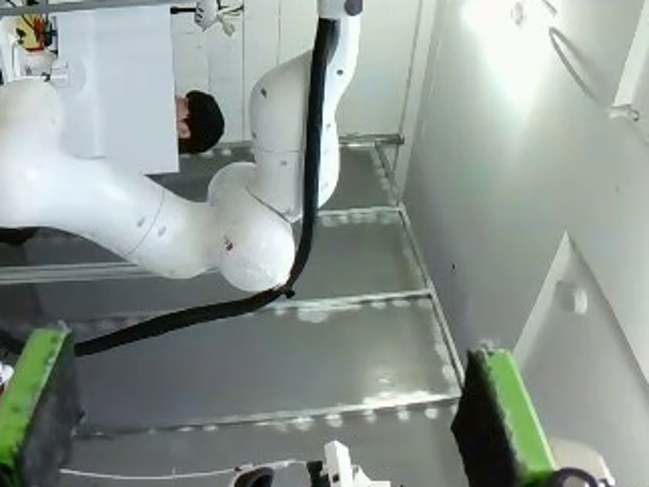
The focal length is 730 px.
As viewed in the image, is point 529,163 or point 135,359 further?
point 135,359

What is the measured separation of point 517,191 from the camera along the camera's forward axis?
2883mm

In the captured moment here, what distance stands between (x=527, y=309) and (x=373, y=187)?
133.2 cm

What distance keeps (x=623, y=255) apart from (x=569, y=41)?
75.6 cm

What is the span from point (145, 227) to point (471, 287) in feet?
8.879

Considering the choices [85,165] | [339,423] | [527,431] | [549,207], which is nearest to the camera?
[527,431]

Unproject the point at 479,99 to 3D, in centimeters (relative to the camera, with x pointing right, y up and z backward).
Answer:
(69.8, 62.6, -313.7)

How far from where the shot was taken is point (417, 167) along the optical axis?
3.947 meters

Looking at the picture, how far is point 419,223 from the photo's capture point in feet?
12.935

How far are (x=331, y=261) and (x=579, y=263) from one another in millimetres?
1450

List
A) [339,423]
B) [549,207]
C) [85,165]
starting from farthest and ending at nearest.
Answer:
[339,423] > [549,207] > [85,165]

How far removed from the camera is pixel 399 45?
3658 mm

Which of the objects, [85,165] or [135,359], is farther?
[135,359]

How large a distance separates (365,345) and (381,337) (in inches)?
3.66

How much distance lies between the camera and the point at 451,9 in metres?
3.303

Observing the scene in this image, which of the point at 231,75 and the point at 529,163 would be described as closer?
the point at 529,163

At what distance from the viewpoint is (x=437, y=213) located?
12.198 feet

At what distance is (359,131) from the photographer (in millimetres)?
4026

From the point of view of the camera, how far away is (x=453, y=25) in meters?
3.290

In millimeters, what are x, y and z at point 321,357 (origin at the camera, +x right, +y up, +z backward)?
(-8, -537, -3391)

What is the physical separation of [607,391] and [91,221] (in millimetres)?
2041

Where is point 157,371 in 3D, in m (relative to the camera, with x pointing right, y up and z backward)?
(-0.759, -0.600, -3.259)

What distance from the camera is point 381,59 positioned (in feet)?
12.162
